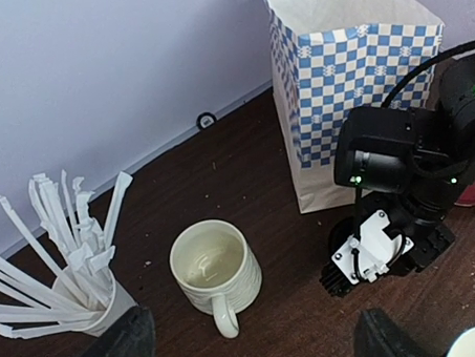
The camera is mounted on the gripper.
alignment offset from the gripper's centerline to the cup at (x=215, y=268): Left by 0.052 meters, down by 0.245 meters
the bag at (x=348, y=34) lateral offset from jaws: Right by 0.085 meters
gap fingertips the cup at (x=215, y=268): 0.372 meters
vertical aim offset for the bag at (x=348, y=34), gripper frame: Up by 0.053 meters
